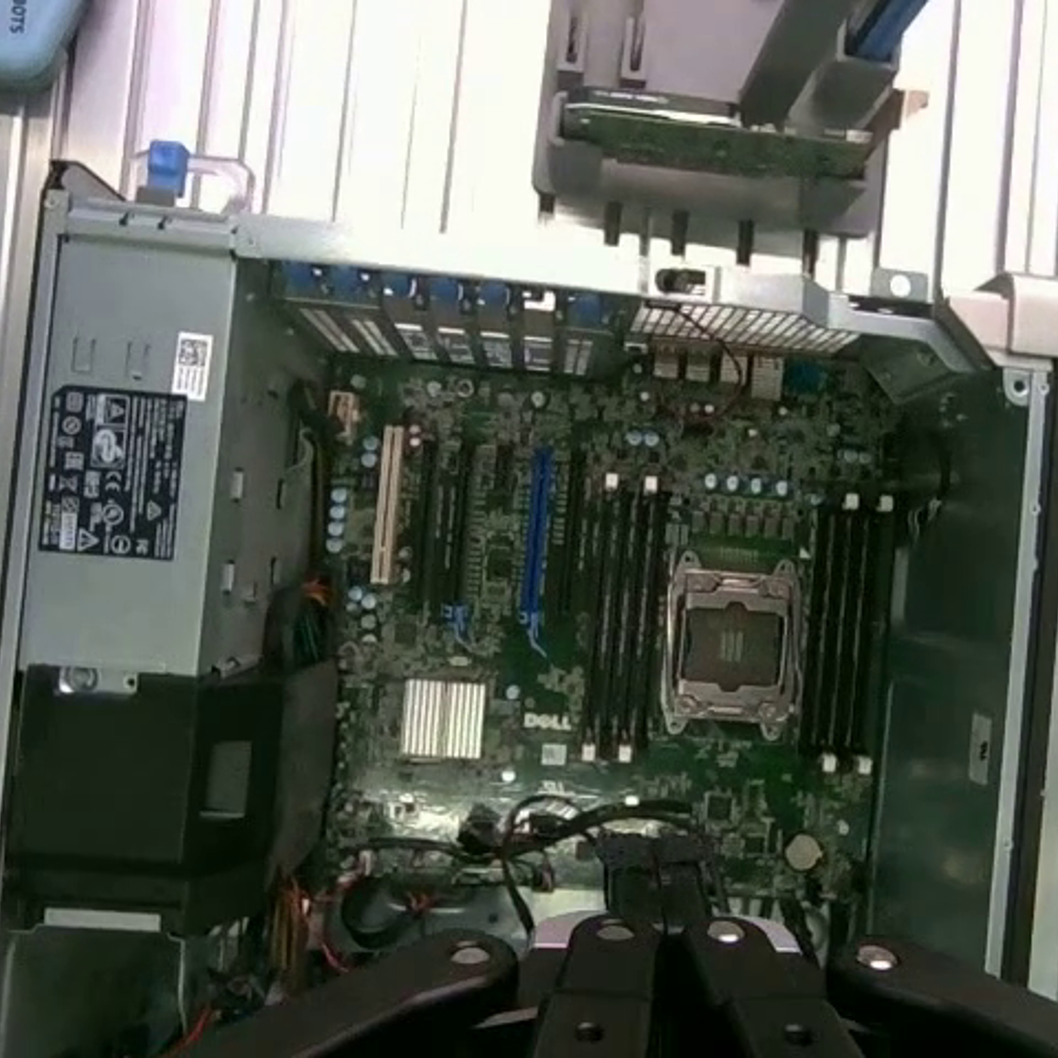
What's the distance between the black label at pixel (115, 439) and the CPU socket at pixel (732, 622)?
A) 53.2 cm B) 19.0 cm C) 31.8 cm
C
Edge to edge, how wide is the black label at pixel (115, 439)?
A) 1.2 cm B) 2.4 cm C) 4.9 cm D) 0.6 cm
C
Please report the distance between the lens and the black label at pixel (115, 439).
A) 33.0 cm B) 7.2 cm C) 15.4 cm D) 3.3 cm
A
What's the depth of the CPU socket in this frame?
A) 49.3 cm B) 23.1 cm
A
